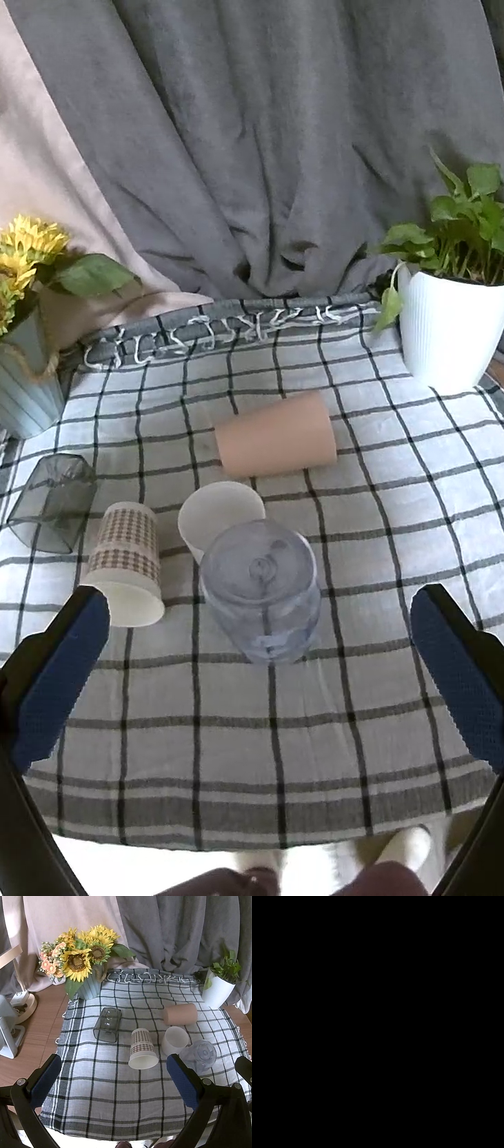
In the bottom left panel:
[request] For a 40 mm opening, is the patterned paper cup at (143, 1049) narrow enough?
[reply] no
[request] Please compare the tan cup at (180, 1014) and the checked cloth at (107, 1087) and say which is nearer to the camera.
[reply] checked cloth
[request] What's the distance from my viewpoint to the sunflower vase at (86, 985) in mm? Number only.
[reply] 452
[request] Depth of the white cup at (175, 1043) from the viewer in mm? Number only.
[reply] 297
